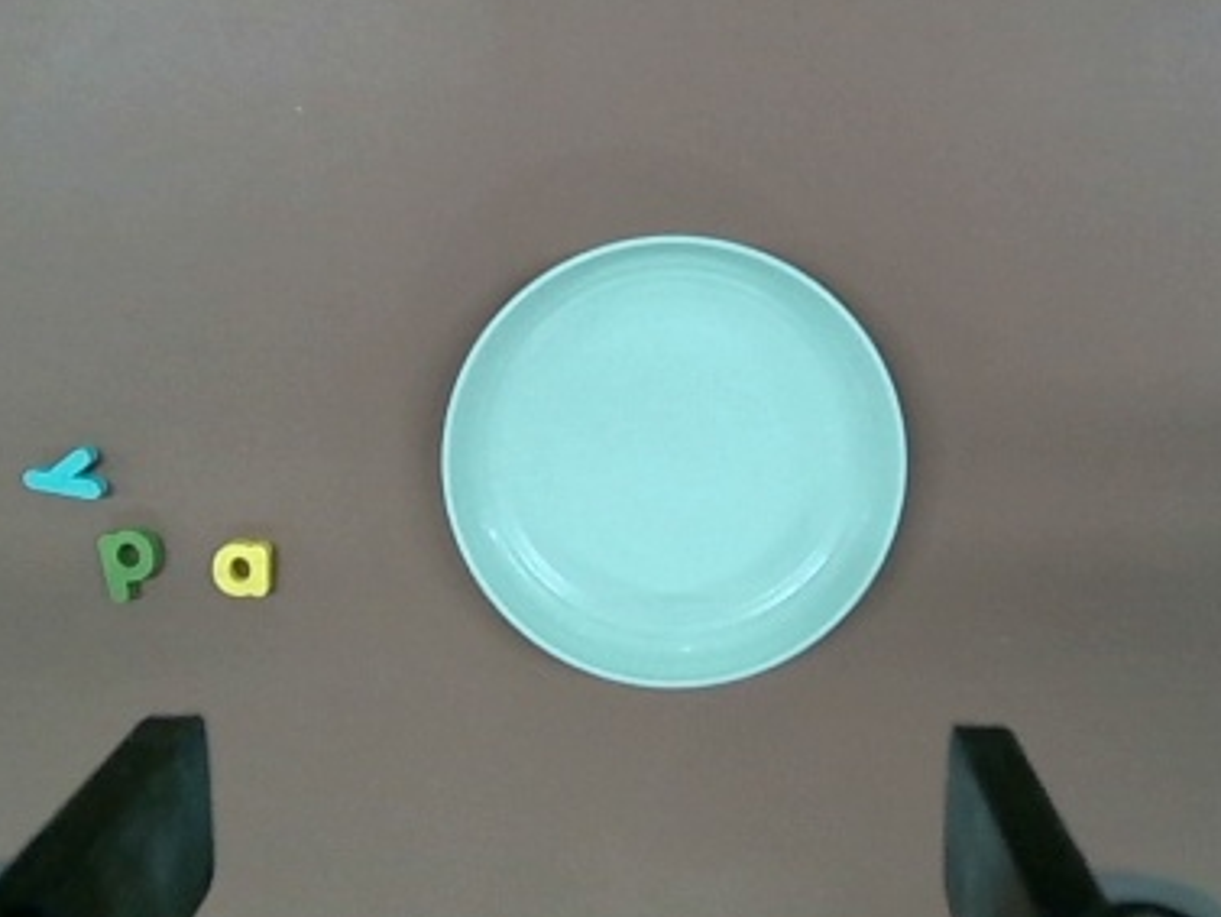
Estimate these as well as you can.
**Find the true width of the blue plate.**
I'd say 20 cm.

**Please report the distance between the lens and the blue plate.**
Roughly 56 cm.

